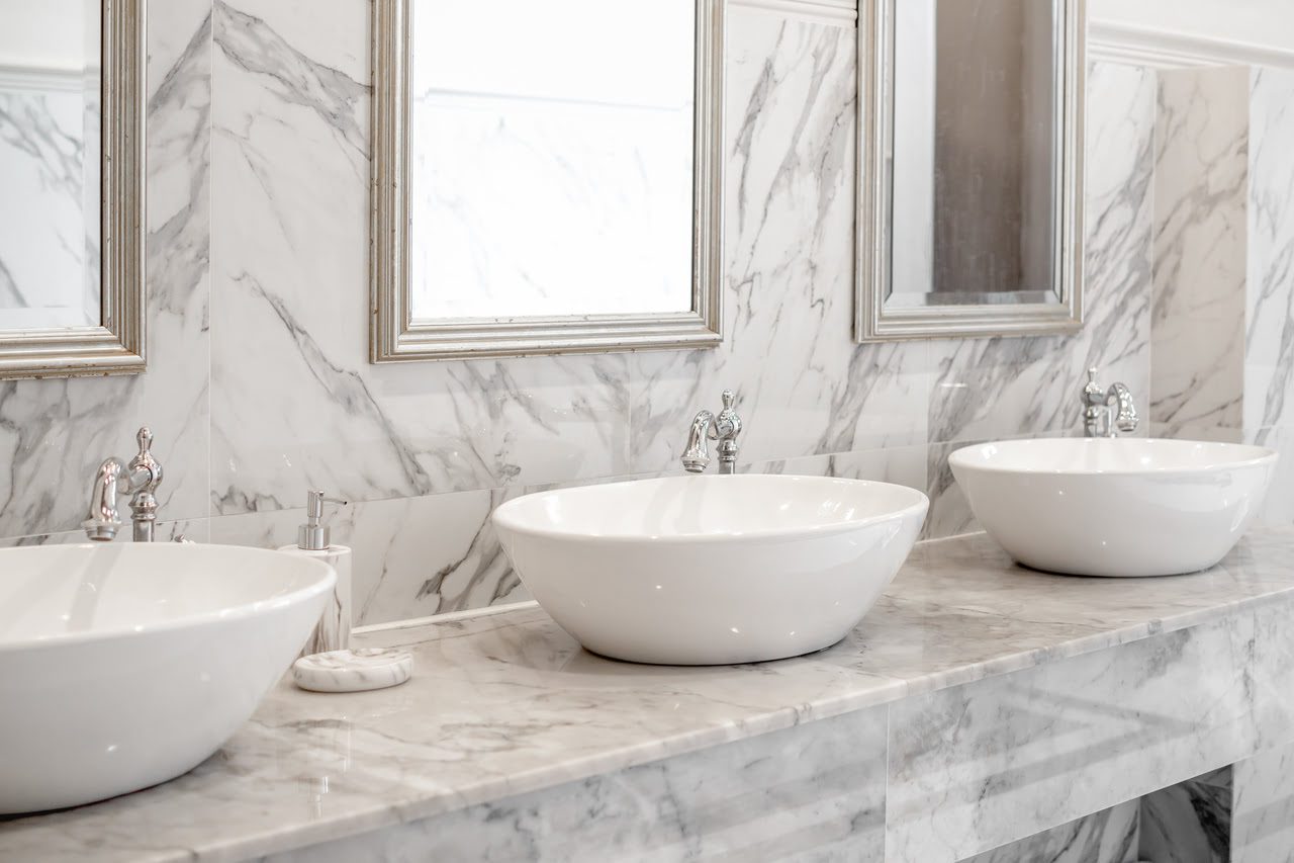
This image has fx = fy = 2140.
Operator: Report the depth value at the sink rim located at (794, 531). Answer in a sentence.
Robot: It's about 6.7 ft away.
Operator: depth from camera for the marble soap dish
Answer in a sentence.
Robot: It's 6.8 ft away.
Operator: Ignoring perspective, which is bigger, the soap dispenser pump or the marble soap dish? Tell me briefly.
Robot: Looks like the soap dispenser pump.
Operator: Looking at this picture, how long is the sink rim located at (794, 531)? Answer in a sentence.
Robot: I make the sink rim located at (794, 531) about 1.5 ft.
Operator: Is the soap dispenser pump more than 0.2 ft wide, edge to edge?
Robot: Yes
